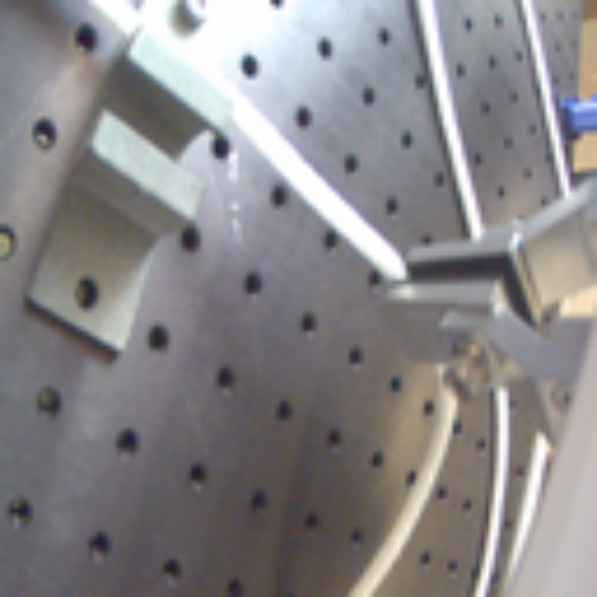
Q: distance between the point at 286,123 and the point at 562,100? Give it in m.

0.234

Q: distance between the point at 319,104 and the point at 403,39? Give it in m.

0.056

Q: distance between the point at 244,165 and the point at 109,188? Give it in m.

0.050

